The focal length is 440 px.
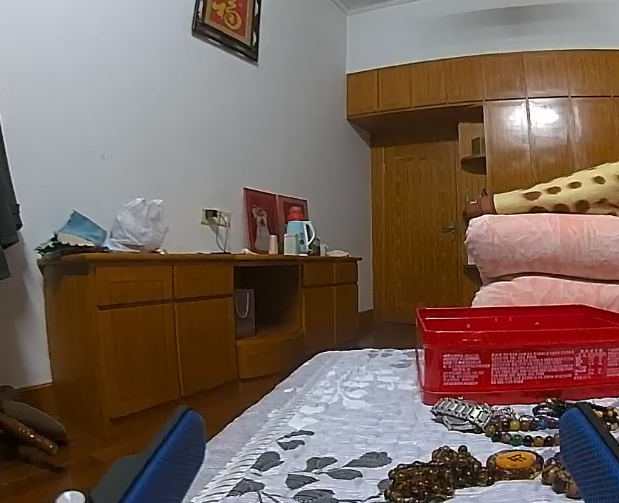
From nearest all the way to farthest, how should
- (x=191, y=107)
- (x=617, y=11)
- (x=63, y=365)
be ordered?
1. (x=63, y=365)
2. (x=191, y=107)
3. (x=617, y=11)

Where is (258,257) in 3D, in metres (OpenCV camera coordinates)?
(-0.259, 0.029, 2.199)

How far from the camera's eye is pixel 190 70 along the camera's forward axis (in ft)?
7.920

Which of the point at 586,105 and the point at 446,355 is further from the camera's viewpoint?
the point at 586,105

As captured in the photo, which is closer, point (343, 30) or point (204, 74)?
point (204, 74)

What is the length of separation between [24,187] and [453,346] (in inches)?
73.17

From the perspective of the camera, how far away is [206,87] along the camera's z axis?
2533 mm

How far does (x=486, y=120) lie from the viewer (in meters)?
3.423

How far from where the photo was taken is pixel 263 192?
3028mm

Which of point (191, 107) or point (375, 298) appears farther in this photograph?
point (375, 298)

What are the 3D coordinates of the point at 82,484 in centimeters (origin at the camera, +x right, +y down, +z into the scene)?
(-73.4, 68.3, 107.8)

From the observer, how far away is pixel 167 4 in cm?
218.9

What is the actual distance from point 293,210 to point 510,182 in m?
1.789

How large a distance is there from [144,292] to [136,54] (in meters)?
1.313

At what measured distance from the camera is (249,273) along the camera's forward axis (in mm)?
2515

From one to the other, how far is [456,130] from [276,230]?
2089 millimetres

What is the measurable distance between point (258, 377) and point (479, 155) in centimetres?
272.2

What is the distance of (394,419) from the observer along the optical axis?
33.6 centimetres

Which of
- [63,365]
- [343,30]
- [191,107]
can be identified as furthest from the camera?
[343,30]

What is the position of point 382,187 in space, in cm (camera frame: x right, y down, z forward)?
(73.8, -65.5, 440.3)

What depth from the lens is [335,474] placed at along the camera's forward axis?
0.243 meters

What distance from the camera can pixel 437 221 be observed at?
159.51 inches

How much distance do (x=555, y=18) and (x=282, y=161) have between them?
2.782 m
